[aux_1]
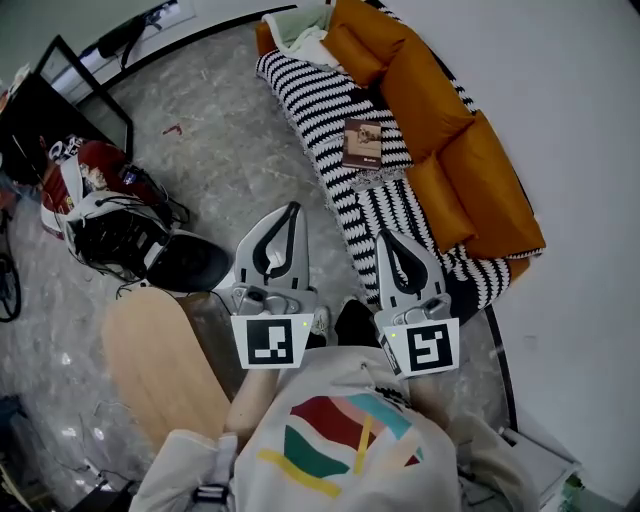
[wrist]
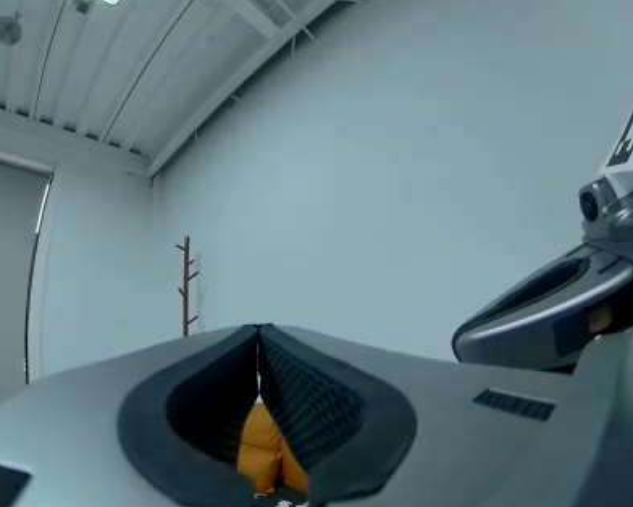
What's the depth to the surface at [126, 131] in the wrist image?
About 1.84 metres from the camera.

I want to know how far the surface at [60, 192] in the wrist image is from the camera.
Approximately 1.44 metres.

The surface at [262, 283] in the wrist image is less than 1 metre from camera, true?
No.

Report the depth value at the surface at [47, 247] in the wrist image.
I'd estimate 1.31 metres.

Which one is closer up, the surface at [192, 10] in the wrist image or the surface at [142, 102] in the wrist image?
The nearer one is the surface at [192, 10] in the wrist image.

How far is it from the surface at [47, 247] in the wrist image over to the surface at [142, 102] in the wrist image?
Around 1.62 metres, point to point.

